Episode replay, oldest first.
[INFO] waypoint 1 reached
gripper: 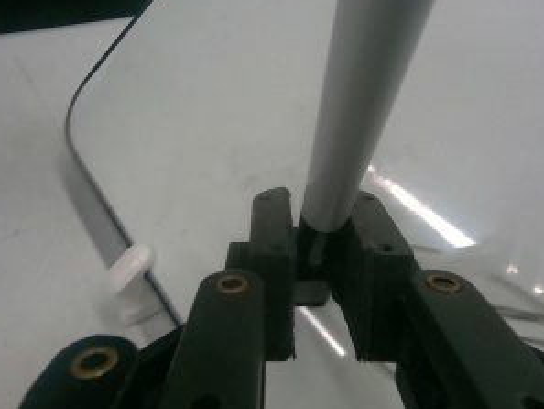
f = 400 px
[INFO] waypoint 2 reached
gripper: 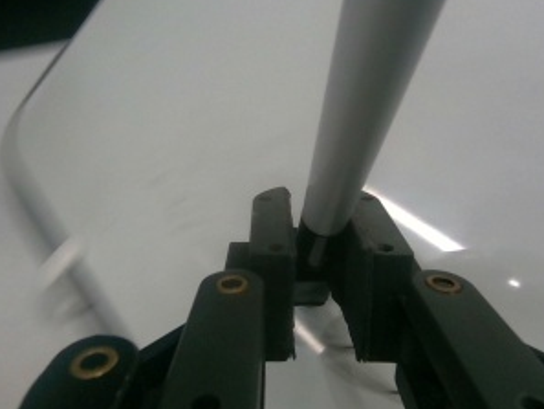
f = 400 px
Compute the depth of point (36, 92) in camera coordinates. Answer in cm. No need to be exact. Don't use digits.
twenty-four centimetres
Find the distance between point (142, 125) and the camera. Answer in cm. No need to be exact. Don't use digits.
eighteen centimetres
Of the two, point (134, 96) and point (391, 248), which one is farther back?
point (134, 96)
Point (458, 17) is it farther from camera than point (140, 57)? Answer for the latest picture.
nope
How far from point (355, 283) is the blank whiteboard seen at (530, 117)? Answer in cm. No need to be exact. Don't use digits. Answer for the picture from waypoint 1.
seven centimetres
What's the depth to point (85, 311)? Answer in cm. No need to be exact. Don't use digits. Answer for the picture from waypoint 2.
nineteen centimetres
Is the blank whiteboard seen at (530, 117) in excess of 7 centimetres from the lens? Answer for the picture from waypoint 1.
yep
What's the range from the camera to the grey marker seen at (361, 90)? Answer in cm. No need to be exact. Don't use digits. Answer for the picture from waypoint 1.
six centimetres
